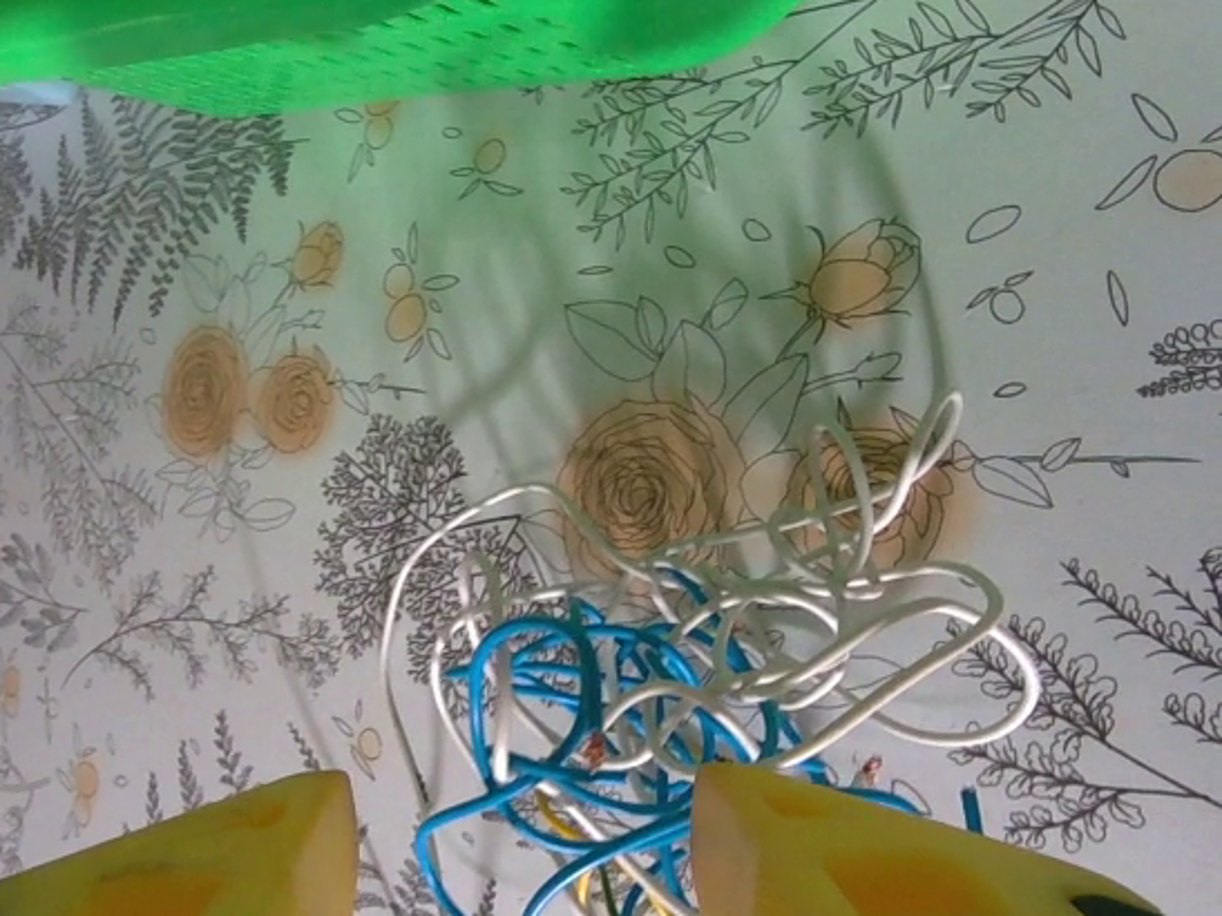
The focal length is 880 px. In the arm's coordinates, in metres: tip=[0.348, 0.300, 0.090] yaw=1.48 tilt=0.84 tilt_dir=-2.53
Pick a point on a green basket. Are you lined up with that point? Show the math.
Green basket: at (211, 27)
Where the gripper would land if lowered vertically: (745, 743)
Offset right in the picture ≈ -0.030 m
Offset up in the picture ≈ 0.093 m
Picture right, in the arm's axes = (cos(yaw), sin(yaw)) = (cos(1.48), sin(1.48)) = (0.091, 0.996)
Picture up, in the arm's axes = (-sin(yaw), cos(yaw)) = (-0.996, 0.091)
Move = offset right * picture right + offset up * picture up = -0.030 * (0.091, 0.996) + 0.093 * (-0.996, 0.091) = (-0.095, -0.021) m
Goal = tip + move = (0.348, 0.300) + (-0.095, -0.021) = (0.253, 0.279) m
Length of the move = sqrt((-0.095)^2 + (-0.021)^2) = 0.097 m
Lined up (within 0.02 m)? 0.097 >= 0.02, so no
